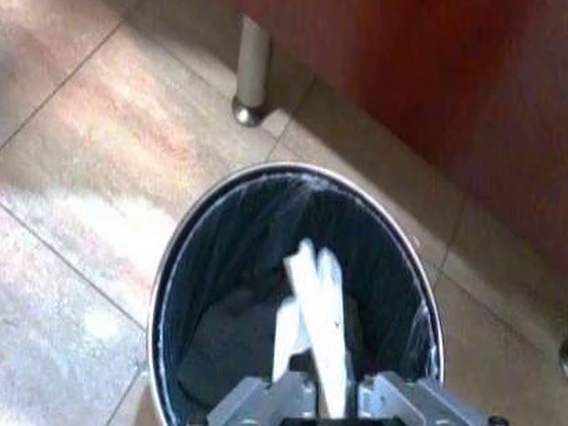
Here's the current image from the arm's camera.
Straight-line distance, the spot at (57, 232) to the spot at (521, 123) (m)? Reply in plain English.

distance from the spot at (57, 232) to the spot at (521, 123) is roughly 0.588 m

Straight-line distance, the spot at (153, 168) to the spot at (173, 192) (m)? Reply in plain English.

distance from the spot at (153, 168) to the spot at (173, 192) is roughly 0.042 m

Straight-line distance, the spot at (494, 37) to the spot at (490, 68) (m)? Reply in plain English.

distance from the spot at (494, 37) to the spot at (490, 68) is roughly 0.025 m

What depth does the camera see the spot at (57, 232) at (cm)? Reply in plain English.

The spot at (57, 232) has a depth from the camera of 62.8 cm.

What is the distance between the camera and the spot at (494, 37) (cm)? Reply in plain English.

From the lens, the spot at (494, 37) is about 40.3 cm away.

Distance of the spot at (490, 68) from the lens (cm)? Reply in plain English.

The camera sees the spot at (490, 68) at a depth of 42.1 cm.

